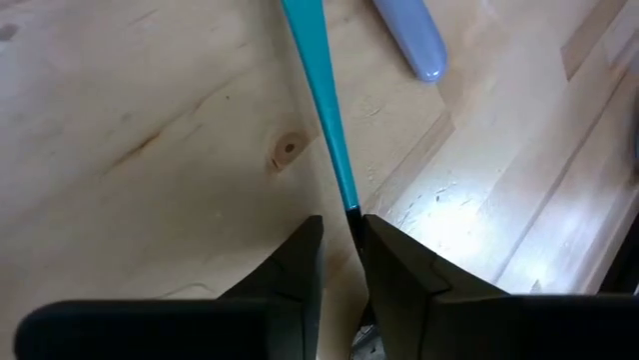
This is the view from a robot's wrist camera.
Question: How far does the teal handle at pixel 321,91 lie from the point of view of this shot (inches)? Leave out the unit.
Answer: 3.7

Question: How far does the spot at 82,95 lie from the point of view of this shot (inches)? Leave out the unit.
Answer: 2.7

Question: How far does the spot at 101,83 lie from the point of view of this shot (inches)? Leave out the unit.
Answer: 2.8

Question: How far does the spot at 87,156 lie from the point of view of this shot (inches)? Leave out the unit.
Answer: 2.8

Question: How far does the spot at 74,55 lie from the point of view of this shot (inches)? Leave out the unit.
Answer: 2.7

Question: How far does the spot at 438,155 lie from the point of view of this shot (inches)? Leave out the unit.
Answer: 5.0

